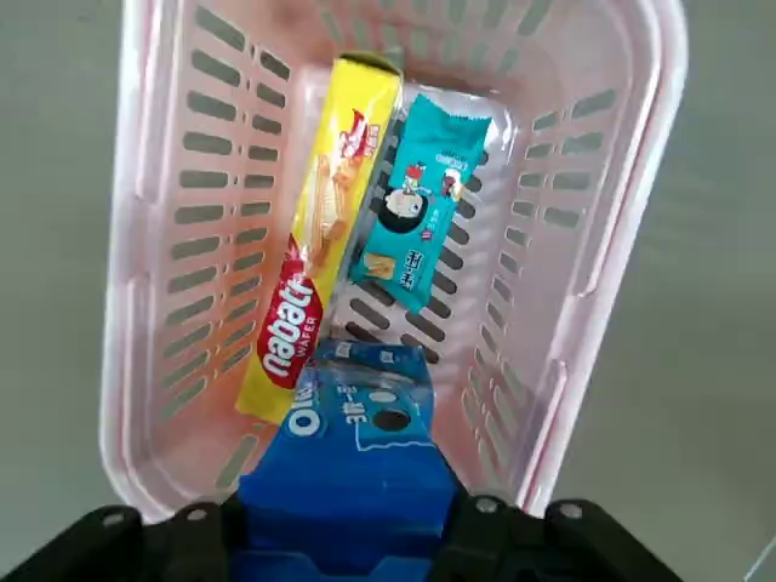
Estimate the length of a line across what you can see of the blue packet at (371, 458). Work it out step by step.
Real span ≈ 5.0 cm
Edges: (262, 460), (442, 458)
Span in pixels = √((442 - 262)² + (460 - 458)²) = 180 px
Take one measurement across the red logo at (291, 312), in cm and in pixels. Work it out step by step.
Real span ≈ 2.8 cm
Edges: (270, 306), (320, 322)
Span in pixels = √((320 - 270)² + (322 - 306)²) = 52 px
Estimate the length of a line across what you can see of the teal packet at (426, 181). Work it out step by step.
Real span ≈ 11.6 cm
Edges: (387, 291), (450, 115)
Span in pixels = √((450 - 387)² + (291 - 115)²) = 187 px
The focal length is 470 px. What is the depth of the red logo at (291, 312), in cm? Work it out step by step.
Depth = focal length × real span / span in pixels = 470 × 2.8 / 52 = 25.3 cm
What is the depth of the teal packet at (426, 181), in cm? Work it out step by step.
Depth = focal length × real span / span in pixels = 470 × 11.6 / 187 = 29.2 cm
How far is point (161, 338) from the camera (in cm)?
21.8
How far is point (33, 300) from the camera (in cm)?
36.2
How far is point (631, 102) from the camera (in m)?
0.17
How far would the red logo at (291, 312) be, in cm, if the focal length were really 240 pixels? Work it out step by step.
Depth = focal length × real span / span in pixels = 240 × 2.8 / 52 = 12.9 cm
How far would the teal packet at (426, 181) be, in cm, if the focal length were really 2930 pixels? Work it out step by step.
Depth = focal length × real span / span in pixels = 2930 × 11.6 / 187 = 181.8 cm
